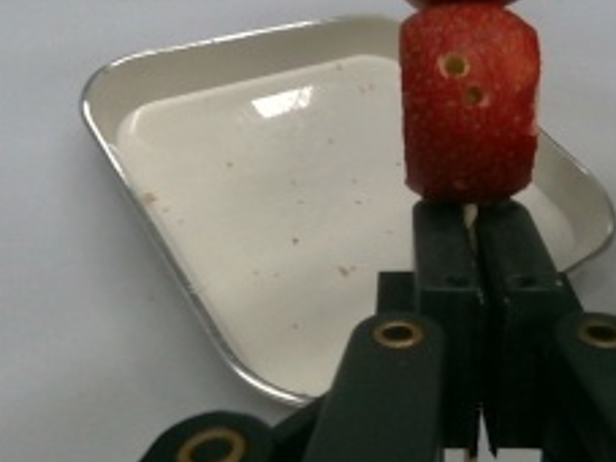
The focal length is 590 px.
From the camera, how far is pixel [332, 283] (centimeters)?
18.6 cm
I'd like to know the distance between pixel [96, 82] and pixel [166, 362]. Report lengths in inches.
3.9 in
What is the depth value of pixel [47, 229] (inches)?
7.5 in
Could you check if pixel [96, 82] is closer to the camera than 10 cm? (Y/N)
N
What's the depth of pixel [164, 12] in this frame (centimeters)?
27.5 cm
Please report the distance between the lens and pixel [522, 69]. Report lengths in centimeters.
8.2 cm
